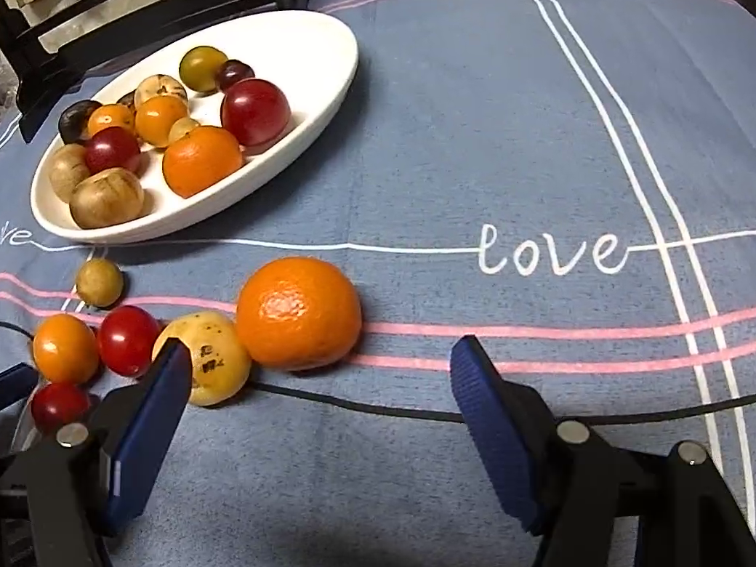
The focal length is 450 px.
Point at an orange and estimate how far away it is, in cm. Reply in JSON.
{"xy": [299, 310], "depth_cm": 14.7}
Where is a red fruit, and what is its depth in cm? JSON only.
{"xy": [129, 333], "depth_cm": 17.6}
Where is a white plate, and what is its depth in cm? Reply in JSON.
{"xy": [302, 51], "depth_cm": 31.6}
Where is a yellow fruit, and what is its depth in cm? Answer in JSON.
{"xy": [222, 363], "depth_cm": 15.4}
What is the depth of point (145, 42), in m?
0.435
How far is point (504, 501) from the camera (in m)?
0.072
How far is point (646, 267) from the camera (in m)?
0.146
